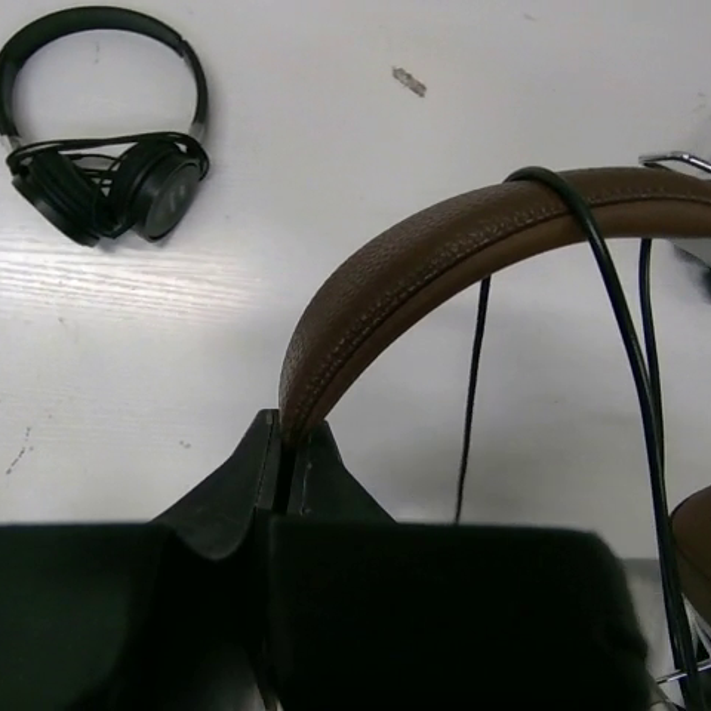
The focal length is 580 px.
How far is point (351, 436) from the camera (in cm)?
47.4
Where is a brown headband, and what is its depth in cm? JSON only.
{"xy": [485, 230], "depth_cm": 10.6}
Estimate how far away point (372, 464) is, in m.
0.479
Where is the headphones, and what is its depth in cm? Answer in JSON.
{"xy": [97, 196], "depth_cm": 37.5}
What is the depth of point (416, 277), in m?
0.108
